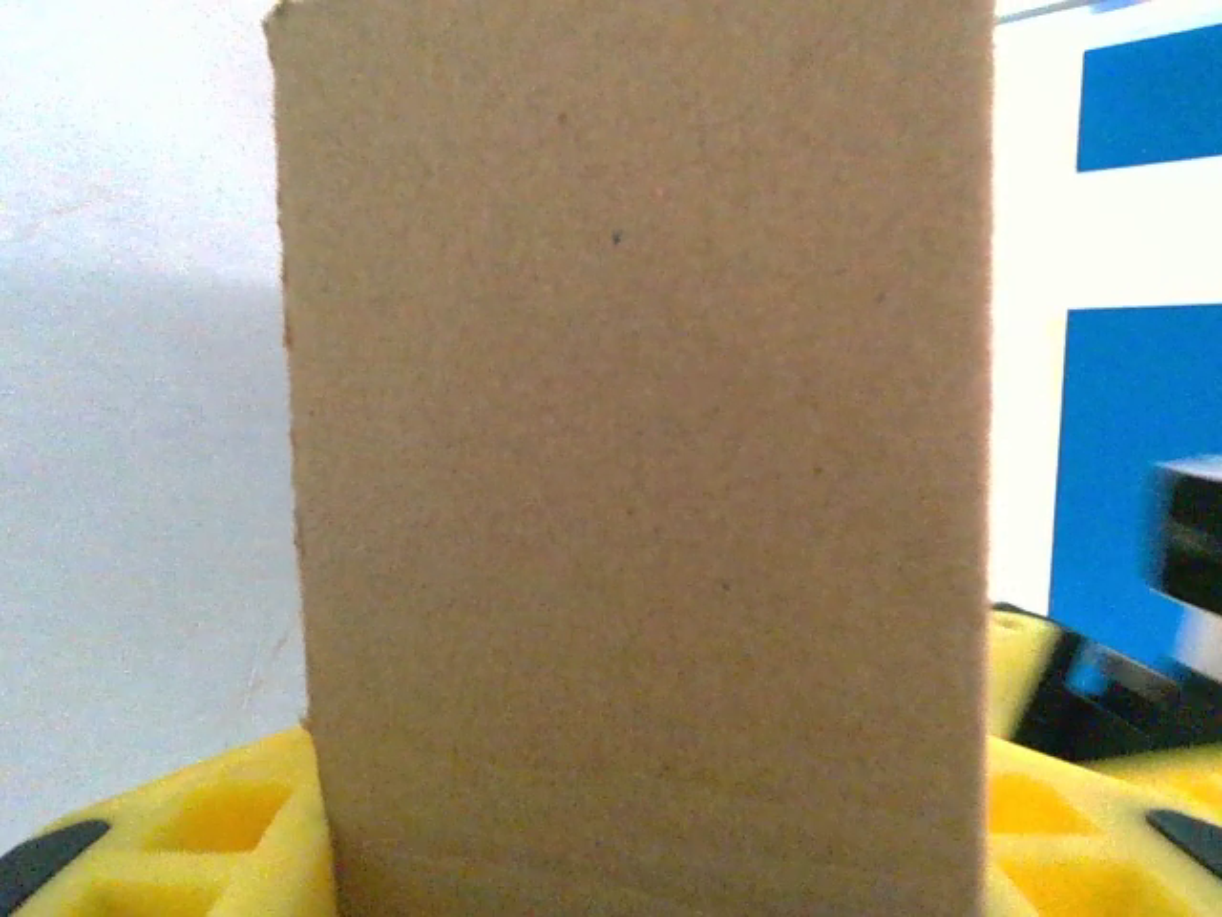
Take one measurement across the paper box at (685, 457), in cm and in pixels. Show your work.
Actual span ~ 5.8 cm
Edges: (295, 456), (984, 458)
Apparent span = sqrt((984 - 295)**2 + (458 - 456)**2) = 689 px
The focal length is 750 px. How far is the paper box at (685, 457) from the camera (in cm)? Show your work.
Depth = focal length * actual span / apparent span = 750 * 5.8 / 689 = 6.3 cm
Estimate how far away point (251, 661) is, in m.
0.15
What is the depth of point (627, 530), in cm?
6.1
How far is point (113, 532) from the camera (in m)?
0.13
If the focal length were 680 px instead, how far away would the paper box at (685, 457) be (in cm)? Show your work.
Depth = focal length * actual span / apparent span = 680 * 5.8 / 689 = 5.7 cm
